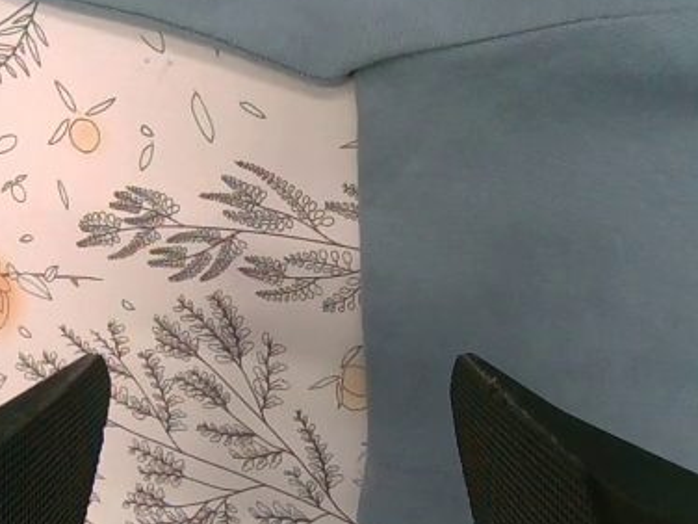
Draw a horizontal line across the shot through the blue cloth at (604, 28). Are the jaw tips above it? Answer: No.
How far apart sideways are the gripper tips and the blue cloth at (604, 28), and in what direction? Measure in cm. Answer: Roughly 7.0 cm to the right.
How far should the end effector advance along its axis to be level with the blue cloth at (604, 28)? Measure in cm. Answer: 6.1 cm or so.
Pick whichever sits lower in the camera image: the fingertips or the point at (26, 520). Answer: In the camera image, the point at (26, 520) appears lower than the fingertips.
